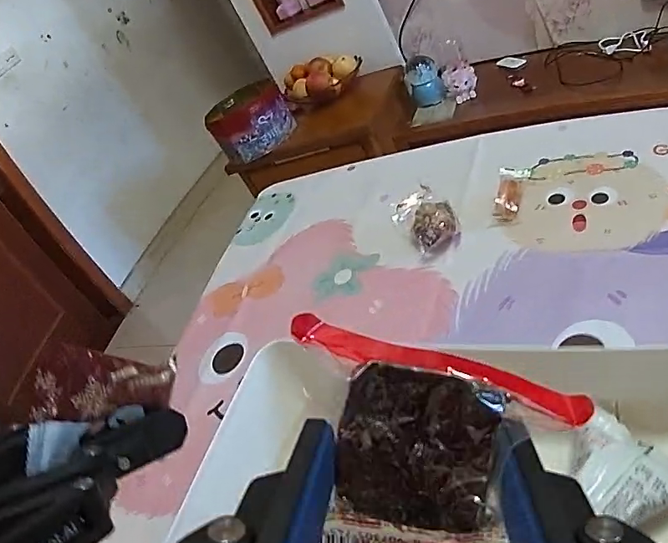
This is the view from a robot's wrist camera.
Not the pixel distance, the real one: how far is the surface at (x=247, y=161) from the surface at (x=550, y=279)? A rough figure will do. Around 1189 mm
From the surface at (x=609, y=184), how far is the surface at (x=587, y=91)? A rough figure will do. Around 886 mm
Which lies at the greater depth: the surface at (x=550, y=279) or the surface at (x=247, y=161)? The surface at (x=247, y=161)
